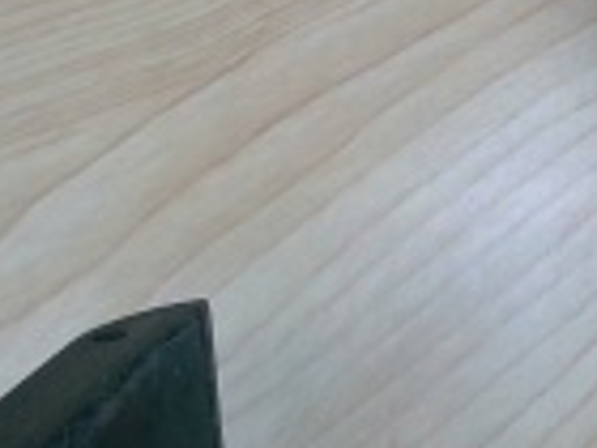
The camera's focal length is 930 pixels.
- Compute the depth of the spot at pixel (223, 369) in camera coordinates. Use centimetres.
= 13.1
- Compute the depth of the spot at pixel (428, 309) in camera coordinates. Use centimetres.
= 13.5
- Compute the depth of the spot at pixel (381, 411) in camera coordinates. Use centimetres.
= 12.6
